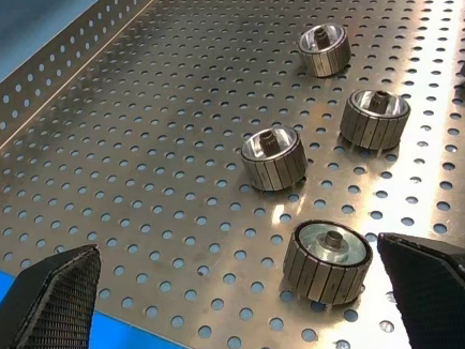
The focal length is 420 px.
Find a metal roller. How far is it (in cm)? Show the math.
Location: (328, 259)
Endpoints: (287, 249), (364, 275)
Size in pixels = sqrt((364 - 287)^2 + (275 - 249)^2) = 81 px
Actual size: about 3.6 cm
Distance = focal length * actual size / size in pixels = 420 * 3.6 / 81 = 18.7 cm
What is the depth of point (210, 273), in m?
0.227
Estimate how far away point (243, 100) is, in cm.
32.8
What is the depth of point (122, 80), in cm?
38.9
